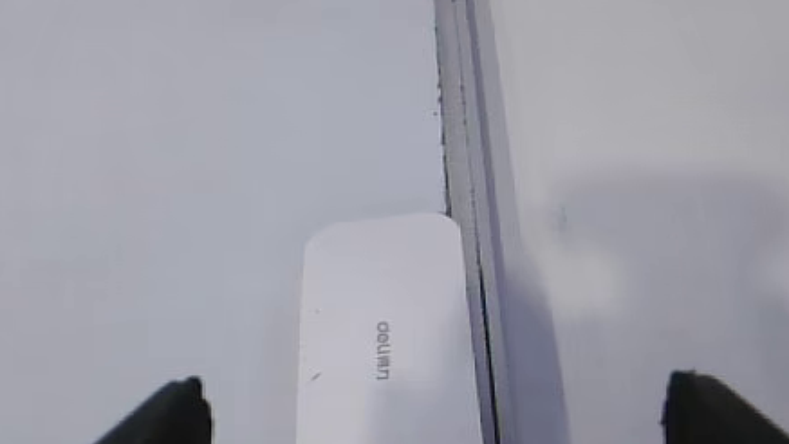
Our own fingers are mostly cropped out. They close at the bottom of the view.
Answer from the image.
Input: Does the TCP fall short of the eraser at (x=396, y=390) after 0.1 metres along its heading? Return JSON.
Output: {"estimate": true}
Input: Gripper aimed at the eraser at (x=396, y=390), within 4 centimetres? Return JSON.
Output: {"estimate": false}
